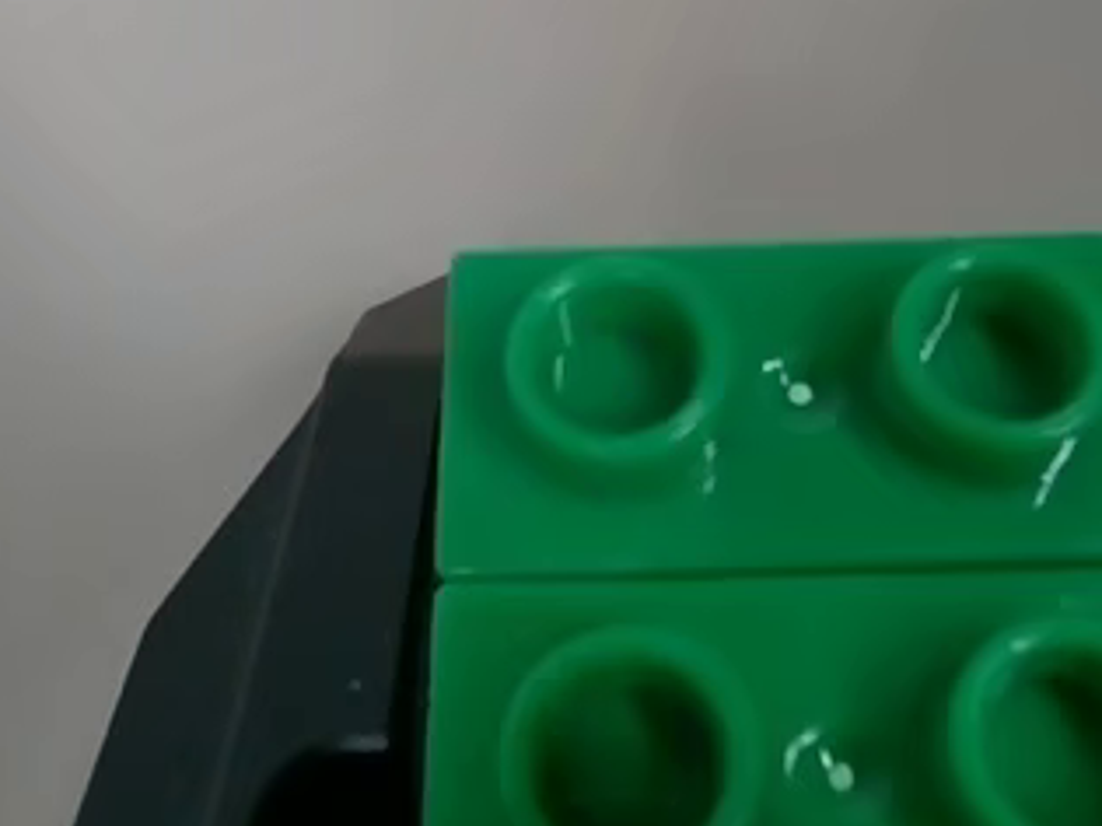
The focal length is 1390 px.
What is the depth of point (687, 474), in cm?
6.8
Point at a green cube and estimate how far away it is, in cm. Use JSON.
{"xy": [778, 407], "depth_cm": 7.0}
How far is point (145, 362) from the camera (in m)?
0.11
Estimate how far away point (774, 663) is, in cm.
6.3
